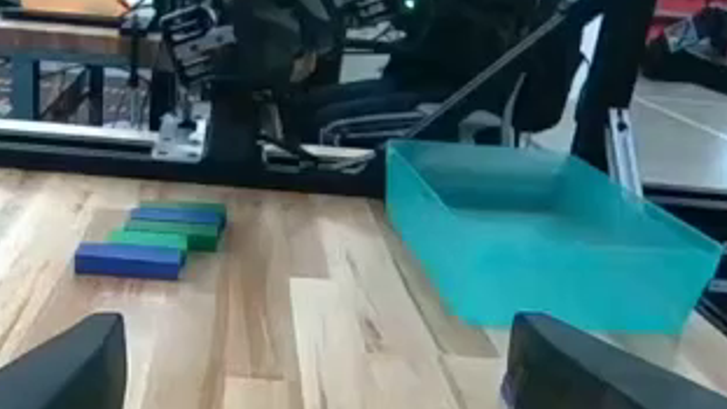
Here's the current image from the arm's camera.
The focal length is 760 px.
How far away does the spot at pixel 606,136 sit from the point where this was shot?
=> ~786 millimeters
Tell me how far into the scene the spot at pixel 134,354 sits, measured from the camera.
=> ~435 millimeters
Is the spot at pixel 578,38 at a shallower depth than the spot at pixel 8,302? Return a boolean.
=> False
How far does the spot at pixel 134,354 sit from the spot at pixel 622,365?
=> ~389 millimeters
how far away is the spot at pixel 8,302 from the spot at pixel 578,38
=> ~581 millimeters
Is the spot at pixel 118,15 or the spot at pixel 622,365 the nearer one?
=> The spot at pixel 622,365
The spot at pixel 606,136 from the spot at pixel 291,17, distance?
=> ~335 millimeters
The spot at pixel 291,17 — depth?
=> ~682 millimeters
